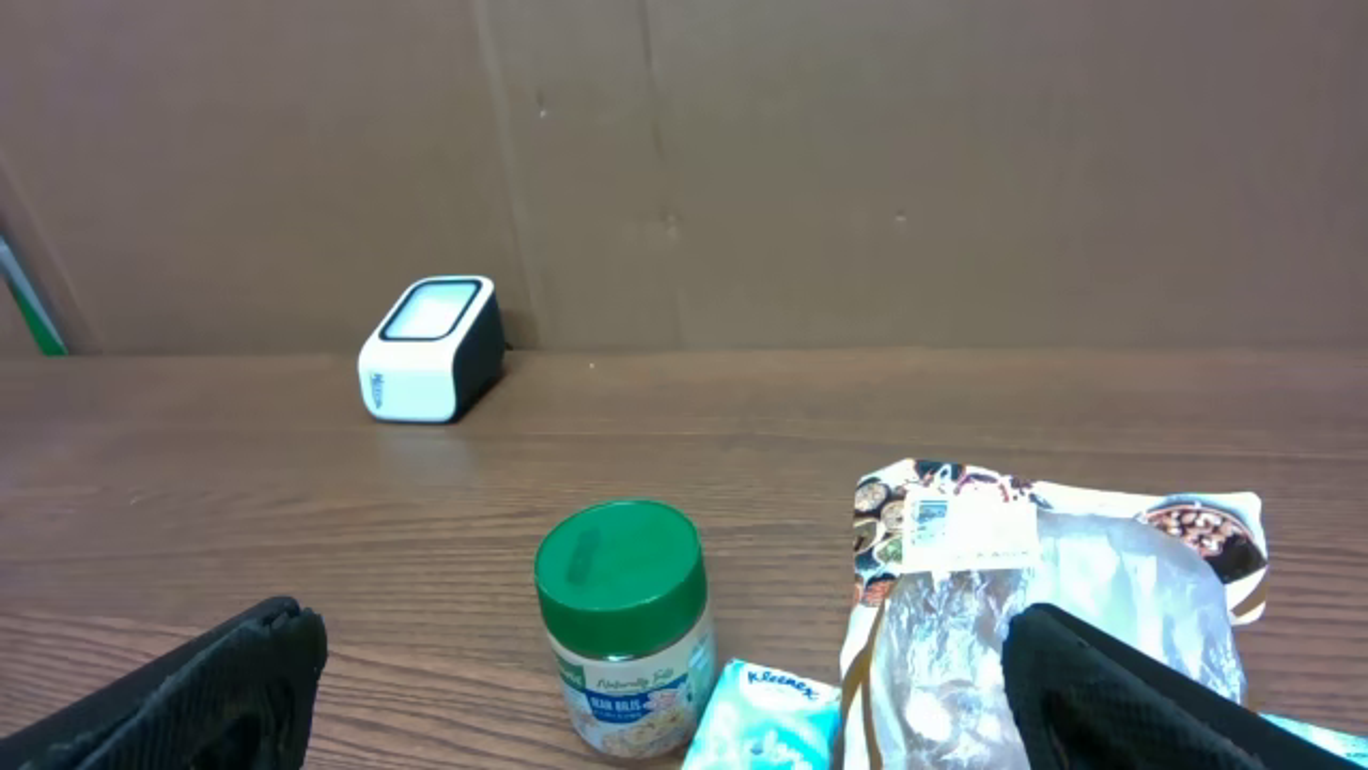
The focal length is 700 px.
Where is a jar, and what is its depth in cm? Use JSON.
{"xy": [620, 555], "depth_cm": 26.9}
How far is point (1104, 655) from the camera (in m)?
0.076
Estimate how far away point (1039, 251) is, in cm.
54.9
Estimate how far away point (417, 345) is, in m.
0.558
